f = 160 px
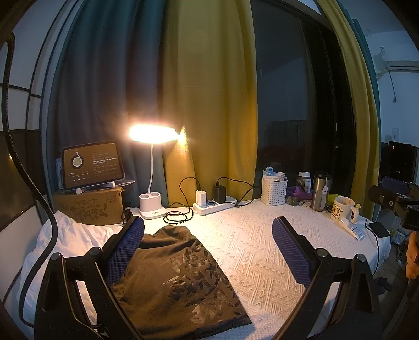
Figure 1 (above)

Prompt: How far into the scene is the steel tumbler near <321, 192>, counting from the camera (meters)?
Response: 0.541 meters

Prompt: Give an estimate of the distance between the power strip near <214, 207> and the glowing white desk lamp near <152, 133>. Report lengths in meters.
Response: 0.378 meters

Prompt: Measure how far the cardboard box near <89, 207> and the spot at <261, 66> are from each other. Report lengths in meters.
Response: 1.147 meters

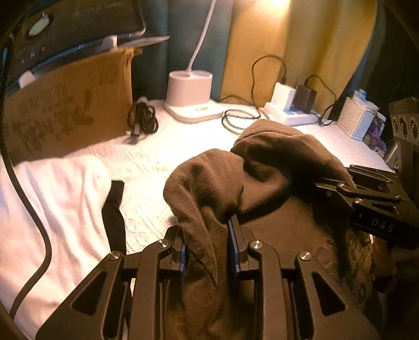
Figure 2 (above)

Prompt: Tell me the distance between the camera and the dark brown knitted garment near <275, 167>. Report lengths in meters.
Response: 0.134 meters

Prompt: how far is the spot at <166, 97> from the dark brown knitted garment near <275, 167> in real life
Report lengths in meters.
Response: 0.285 meters

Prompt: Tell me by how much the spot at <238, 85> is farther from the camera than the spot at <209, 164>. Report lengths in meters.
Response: 0.224 meters

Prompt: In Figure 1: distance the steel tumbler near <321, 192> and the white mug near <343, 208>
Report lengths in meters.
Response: 0.126 meters

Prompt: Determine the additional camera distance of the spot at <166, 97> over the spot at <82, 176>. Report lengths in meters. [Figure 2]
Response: 0.200 meters

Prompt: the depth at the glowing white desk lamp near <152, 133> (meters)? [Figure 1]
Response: 0.519 meters

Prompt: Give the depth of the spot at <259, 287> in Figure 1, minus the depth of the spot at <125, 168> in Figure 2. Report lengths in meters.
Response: 0.097 meters

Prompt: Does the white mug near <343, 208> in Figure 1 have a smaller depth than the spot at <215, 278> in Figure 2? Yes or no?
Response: no

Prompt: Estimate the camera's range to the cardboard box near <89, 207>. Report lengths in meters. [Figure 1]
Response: 0.434 meters

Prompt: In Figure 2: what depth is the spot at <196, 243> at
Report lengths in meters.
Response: 0.079 meters

